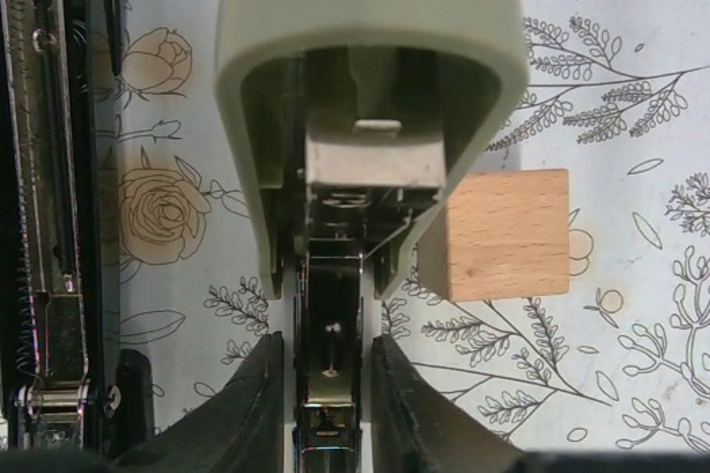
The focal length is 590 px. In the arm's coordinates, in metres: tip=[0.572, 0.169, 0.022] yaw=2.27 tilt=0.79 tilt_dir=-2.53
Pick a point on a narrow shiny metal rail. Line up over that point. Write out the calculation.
Narrow shiny metal rail: pixel (336, 337)
Where the gripper would land: (329, 347)
Gap right in the picture ≈ -0.001 m
Gap up in the picture ≈ 0.007 m
Picture right, in the arm's axes = (cos(yaw), sin(yaw)) = (cos(2.27), sin(2.27)) = (-0.644, 0.765)
Picture up, in the arm's axes = (-sin(yaw), cos(yaw)) = (-0.765, -0.644)
Move = gap right × picture right + gap up × picture up = -0.001 × (-0.644, 0.765) + 0.007 × (-0.765, -0.644) = (-0.005, -0.005) m
New position = tip + move = (0.572, 0.169) + (-0.005, -0.005) = (0.567, 0.164) m
Length of the move = √((-0.005)² + (-0.005)²) = 0.007 m
Lined up before the move (within 0.02 m)? 0.007 < 0.02, so yes
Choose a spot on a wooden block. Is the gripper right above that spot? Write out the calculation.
Wooden block: pixel (505, 233)
Where the gripper would land: (329, 347)
Gap right in the picture ≈ 0.039 m
Gap up in the picture ≈ 0.028 m
Picture right, in the arm's axes = (cos(yaw), sin(yaw)) = (cos(2.27), sin(2.27)) = (-0.644, 0.765)
Picture up, in the arm's axes = (-sin(yaw), cos(yaw)) = (-0.765, -0.644)
Move = gap right × picture right + gap up × picture up = 0.039 × (-0.644, 0.765) + 0.028 × (-0.765, -0.644) = (-0.047, 0.012) m
New position = tip + move = (0.572, 0.169) + (-0.047, 0.012) = (0.525, 0.181) m
Length of the move = √((-0.047)² + 0.012²) = 0.049 m
Lined up (within 0.02 m)? 0.049 ≥ 0.02, so no
